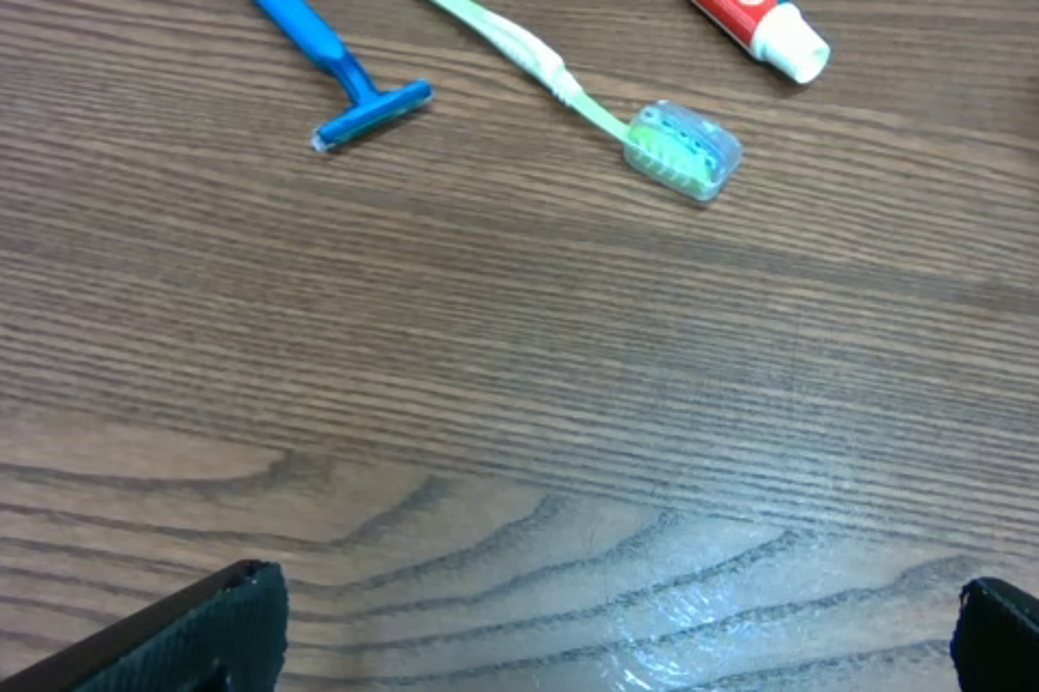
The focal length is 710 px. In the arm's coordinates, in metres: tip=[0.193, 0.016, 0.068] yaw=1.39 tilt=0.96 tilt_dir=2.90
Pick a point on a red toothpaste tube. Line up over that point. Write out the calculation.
Red toothpaste tube: pixel (742, 5)
Spot straight below the gripper: (579, 663)
Offset right in the picture ≈ 0.051 m
Offset up in the picture ≈ 0.224 m
Picture right, in the arm's axes = (cos(yaw), sin(yaw)) = (cos(1.39), sin(1.39)) = (0.180, 0.984)
Picture up, in the arm's axes = (-sin(yaw), cos(yaw)) = (-0.984, 0.180)
Move = offset right * picture right + offset up * picture up = 0.051 * (0.180, 0.984) + 0.224 * (-0.984, 0.180) = (-0.211, 0.091) m
Goal = tip + move = (0.193, 0.016) + (-0.211, 0.091) = (-0.018, 0.107) m
Length of the move = sqrt((-0.211)^2 + 0.091^2) = 0.230 m
Already lined up (within 0.02 m)? 0.230 >= 0.02, so no
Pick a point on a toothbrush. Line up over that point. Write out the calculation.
Toothbrush: pixel (551, 70)
Spot straight below the gripper: (579, 663)
Offset right in the picture ≈ -0.018 m
Offset up in the picture ≈ 0.190 m
Picture right, in the arm's axes = (cos(yaw), sin(yaw)) = (cos(1.39), sin(1.39)) = (0.180, 0.984)
Picture up, in the arm's axes = (-sin(yaw), cos(yaw)) = (-0.984, 0.180)
Move = offset right * picture right + offset up * picture up = -0.018 * (0.180, 0.984) + 0.190 * (-0.984, 0.180) = (-0.190, 0.016) m
Goal = tip + move = (0.193, 0.016) + (-0.190, 0.016) = (0.003, 0.032) m
Length of the move = sqrt((-0.190)^2 + 0.016^2) = 0.191 m
Already lined up (within 0.02 m)? 0.191 >= 0.02, so no
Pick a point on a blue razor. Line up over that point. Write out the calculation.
Blue razor: pixel (322, 48)
Spot straight below the gripper: (579, 663)
Offset right in the picture ≈ -0.093 m
Offset up in the picture ≈ 0.182 m
Picture right, in the arm's axes = (cos(yaw), sin(yaw)) = (cos(1.39), sin(1.39)) = (0.180, 0.984)
Picture up, in the arm's axes = (-sin(yaw), cos(yaw)) = (-0.984, 0.180)
Move = offset right * picture right + offset up * picture up = -0.093 * (0.180, 0.984) + 0.182 * (-0.984, 0.180) = (-0.196, -0.059) m
Goal = tip + move = (0.193, 0.016) + (-0.196, -0.059) = (-0.003, -0.043) m
Length of the move = sqrt((-0.196)^2 + (-0.059)^2) = 0.205 m
Already lined up (within 0.02 m)? 0.205 >= 0.02, so no
